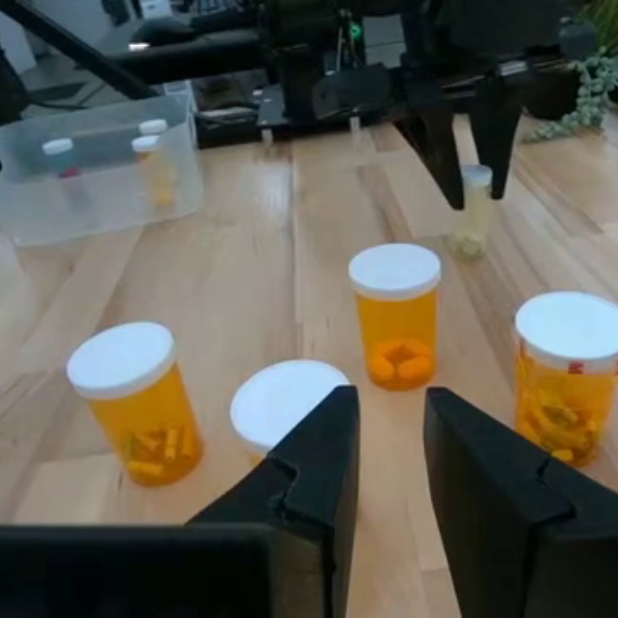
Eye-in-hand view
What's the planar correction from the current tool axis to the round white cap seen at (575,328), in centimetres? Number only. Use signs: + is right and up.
8.2, -2.7
